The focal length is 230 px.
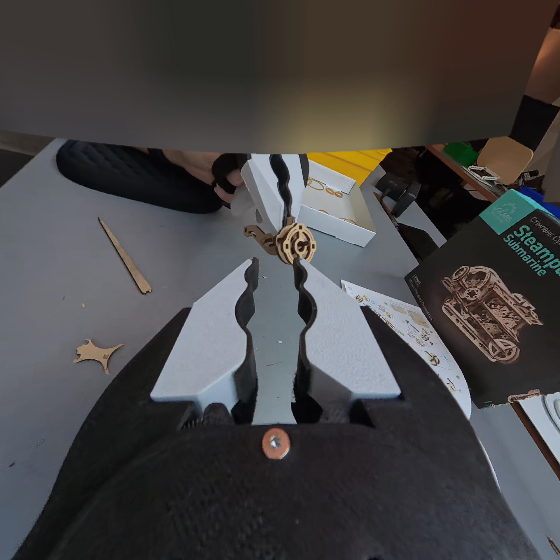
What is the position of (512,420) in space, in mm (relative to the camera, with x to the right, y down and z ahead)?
(281, 170, 285)

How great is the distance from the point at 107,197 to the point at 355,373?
31.4 centimetres

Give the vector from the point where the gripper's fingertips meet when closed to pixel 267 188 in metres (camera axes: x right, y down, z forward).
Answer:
(-0.008, -0.057, 0.025)

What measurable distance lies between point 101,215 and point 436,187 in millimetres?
2537

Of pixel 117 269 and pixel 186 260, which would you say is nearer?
pixel 117 269

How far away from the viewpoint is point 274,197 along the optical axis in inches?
7.03

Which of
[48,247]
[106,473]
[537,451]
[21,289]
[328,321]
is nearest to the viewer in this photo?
[106,473]

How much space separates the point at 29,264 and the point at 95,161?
0.463ft

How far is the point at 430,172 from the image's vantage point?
2.127 m

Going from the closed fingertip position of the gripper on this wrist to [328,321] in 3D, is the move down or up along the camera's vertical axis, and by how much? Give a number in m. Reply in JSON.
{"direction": "down", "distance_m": 0.029}

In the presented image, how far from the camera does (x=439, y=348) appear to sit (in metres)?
0.295

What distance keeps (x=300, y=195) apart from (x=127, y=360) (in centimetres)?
18.9

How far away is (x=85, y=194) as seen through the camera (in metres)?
0.254

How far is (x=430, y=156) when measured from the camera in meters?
2.078

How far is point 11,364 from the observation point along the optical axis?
14.9 centimetres

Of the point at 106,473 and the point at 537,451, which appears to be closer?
the point at 106,473

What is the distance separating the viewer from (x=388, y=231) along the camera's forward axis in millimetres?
489

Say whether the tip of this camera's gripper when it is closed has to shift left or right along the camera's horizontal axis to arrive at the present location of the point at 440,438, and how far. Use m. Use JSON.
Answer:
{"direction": "right", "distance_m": 0.039}

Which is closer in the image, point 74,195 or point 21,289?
point 21,289

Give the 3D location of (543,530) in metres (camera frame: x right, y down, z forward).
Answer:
(0.239, 0.228, 0.214)

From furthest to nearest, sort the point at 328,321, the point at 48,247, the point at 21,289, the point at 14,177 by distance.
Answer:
the point at 14,177, the point at 48,247, the point at 21,289, the point at 328,321

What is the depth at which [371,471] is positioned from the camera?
46 millimetres

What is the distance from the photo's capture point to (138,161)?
0.964 feet

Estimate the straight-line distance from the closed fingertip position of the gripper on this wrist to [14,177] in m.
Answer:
0.289

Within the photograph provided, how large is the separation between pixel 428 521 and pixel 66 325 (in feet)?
0.741

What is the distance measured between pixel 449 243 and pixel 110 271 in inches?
16.24

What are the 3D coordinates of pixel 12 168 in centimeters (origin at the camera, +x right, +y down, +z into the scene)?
(-40.6, -17.0, 35.7)
